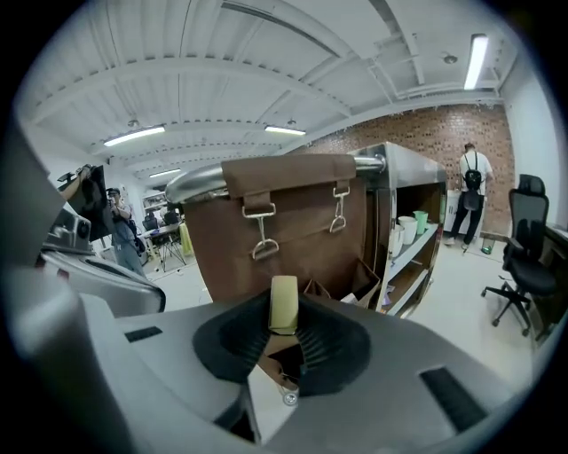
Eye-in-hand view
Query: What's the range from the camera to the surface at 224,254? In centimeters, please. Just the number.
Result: 14.6
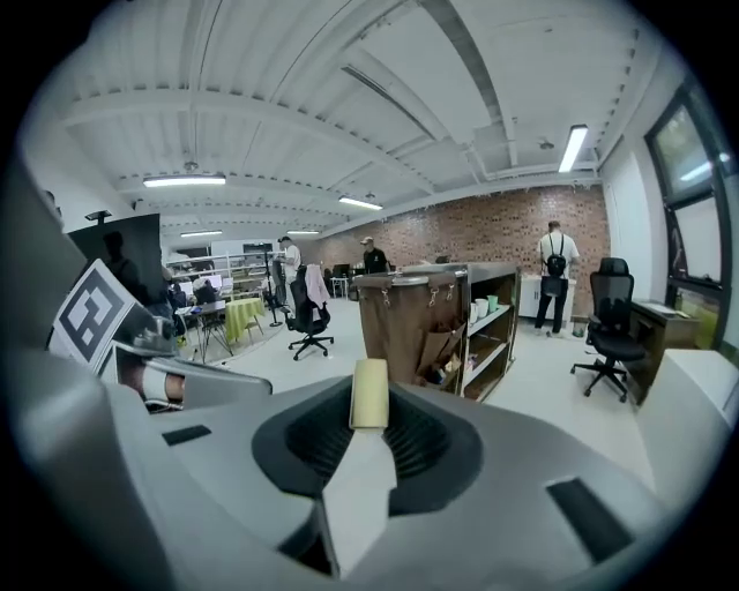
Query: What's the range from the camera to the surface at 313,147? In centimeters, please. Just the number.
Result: 198.9
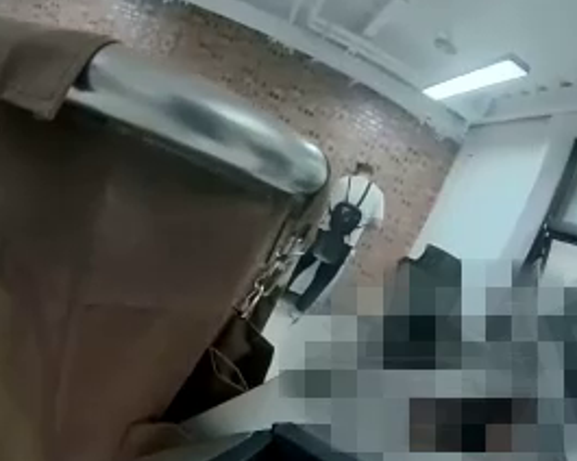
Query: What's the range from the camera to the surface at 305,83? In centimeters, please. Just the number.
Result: 325.6
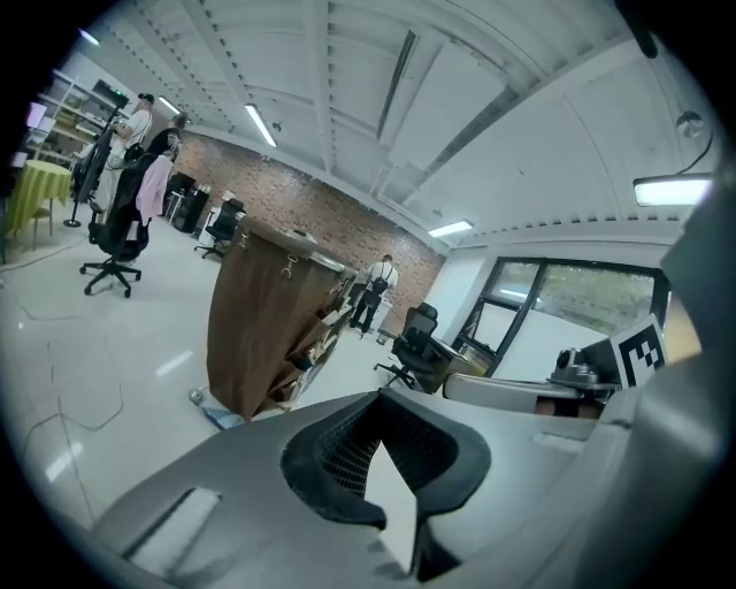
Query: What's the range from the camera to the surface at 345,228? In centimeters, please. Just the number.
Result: 353.8
